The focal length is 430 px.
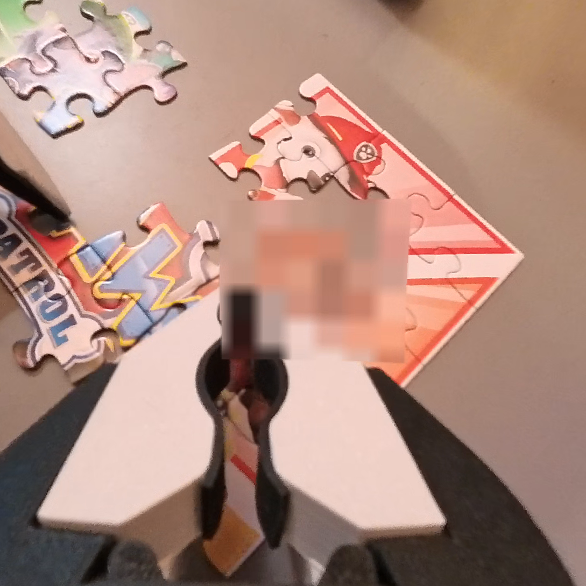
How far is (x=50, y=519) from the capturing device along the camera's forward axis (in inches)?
2.30

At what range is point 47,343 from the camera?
0.459ft

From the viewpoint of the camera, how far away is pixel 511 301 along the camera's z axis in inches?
7.16

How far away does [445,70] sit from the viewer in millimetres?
218

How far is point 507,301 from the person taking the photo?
0.182m

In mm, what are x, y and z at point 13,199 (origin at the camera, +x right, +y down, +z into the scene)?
(-106, -35, 154)

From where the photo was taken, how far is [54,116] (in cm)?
16.9

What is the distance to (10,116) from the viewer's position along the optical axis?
0.166 meters

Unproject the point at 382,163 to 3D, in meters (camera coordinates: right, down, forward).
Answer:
(0.036, -0.054, 0.193)

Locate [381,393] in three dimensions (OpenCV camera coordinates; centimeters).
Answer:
(1.7, 2.1, 8.9)

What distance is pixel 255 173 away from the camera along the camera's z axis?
180mm

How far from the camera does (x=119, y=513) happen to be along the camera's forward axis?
0.060 metres
